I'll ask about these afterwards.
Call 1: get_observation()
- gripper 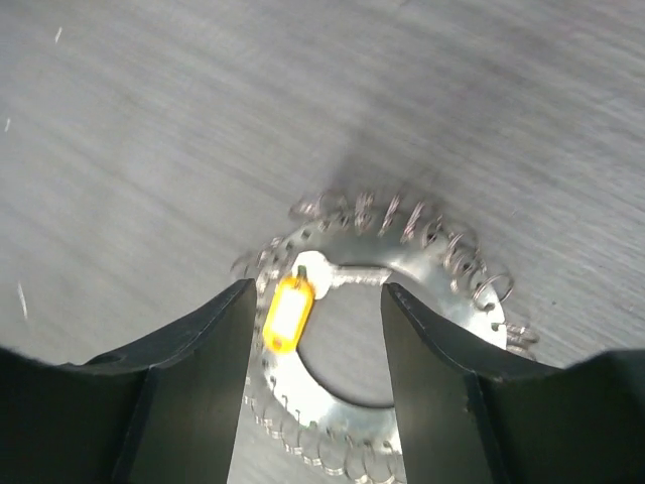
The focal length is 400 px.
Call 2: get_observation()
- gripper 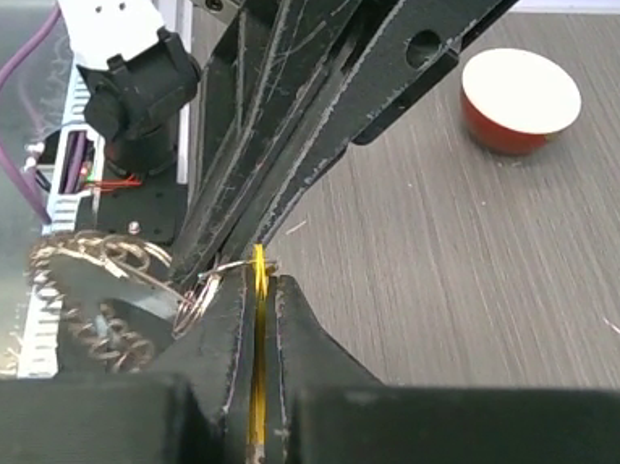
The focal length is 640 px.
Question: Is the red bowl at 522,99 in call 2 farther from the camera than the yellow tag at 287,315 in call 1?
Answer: Yes

